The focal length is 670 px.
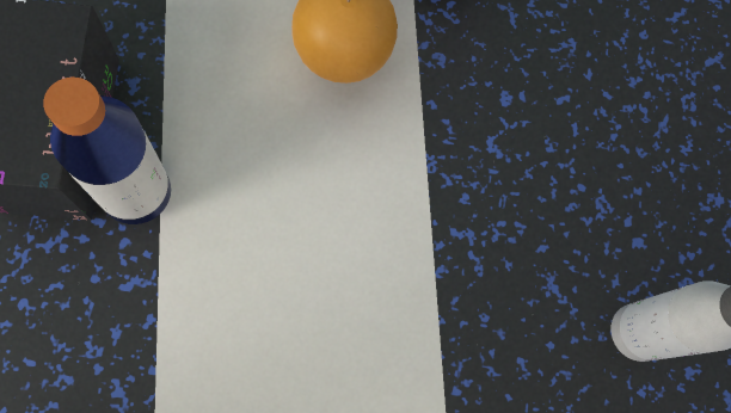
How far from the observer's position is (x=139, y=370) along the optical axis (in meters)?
0.486

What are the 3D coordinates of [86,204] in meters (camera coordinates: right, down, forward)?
(-0.209, -0.001, 0.499)

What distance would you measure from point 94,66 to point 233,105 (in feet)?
0.360

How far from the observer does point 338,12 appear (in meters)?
0.503

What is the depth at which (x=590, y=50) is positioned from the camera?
1.991ft

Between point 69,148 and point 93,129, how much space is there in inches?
1.00

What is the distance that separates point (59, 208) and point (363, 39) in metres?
0.256

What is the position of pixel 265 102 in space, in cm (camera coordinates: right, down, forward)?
(-8.3, -8.6, 55.9)

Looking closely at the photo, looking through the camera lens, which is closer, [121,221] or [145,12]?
[121,221]

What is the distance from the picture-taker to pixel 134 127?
419mm

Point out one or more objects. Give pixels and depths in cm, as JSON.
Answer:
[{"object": "bottle", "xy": [106, 152], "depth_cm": 40.3}, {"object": "box", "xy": [14, 109], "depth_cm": 45.4}]

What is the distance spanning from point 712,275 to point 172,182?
1.467 feet

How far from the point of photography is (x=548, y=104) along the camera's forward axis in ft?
1.924

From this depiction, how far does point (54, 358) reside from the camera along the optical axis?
1.583 feet

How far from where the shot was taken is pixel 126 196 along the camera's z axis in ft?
1.496

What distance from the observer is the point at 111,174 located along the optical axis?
1.366 ft
